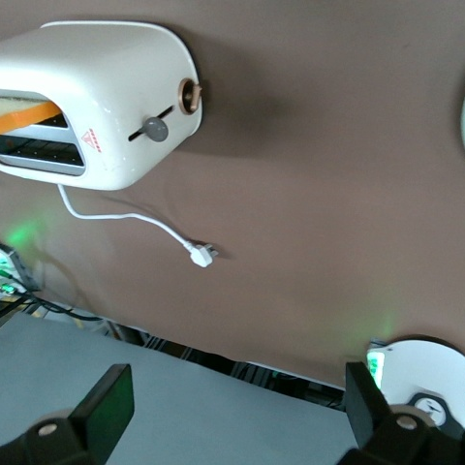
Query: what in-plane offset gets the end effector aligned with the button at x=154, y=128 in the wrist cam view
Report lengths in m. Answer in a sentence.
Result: To aim the arm at the button at x=154, y=128, jog it 0.096 m to the left and 0.126 m up.
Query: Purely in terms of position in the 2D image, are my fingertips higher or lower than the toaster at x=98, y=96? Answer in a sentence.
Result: In the 2D image, the fingertips appear lower than the toaster at x=98, y=96.
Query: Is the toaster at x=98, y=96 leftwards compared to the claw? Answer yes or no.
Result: yes
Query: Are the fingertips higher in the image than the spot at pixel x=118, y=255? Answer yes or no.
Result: No.
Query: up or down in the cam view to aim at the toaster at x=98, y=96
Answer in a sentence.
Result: As shown by the wrist cam, the gripper reaches the toaster at x=98, y=96 in aim by moving up.
